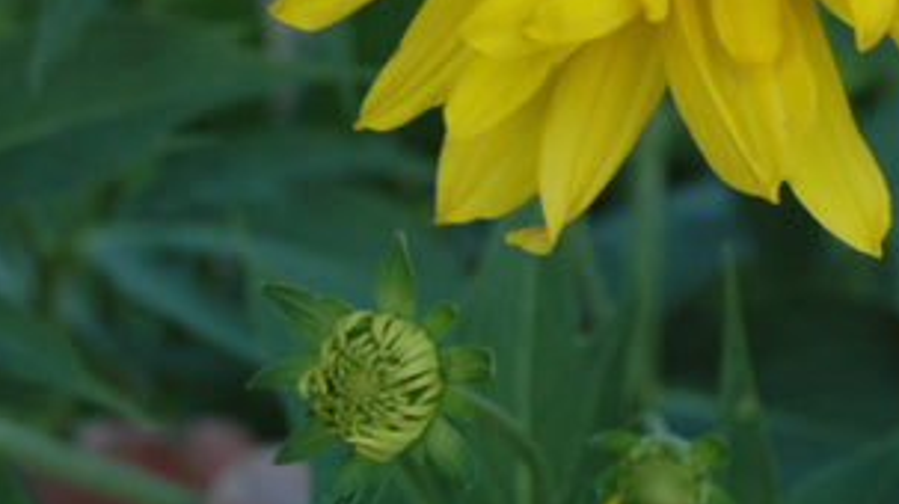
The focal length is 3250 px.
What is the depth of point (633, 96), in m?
0.34
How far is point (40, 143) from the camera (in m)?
0.41
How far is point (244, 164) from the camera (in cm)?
45.6
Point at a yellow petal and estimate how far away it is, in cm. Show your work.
Location: (838, 155)
Edges: (802, 4), (858, 250)
Size in the image = √((858 − 802)² + (250 − 4)²) = 252 px
Actual size ≈ 2.6 cm
Depth = focal length × actual size ÷ size in the image = 3250 × 2.6 ÷ 252 = 33.5 cm
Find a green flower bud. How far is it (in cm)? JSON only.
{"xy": [375, 386], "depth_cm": 32.7}
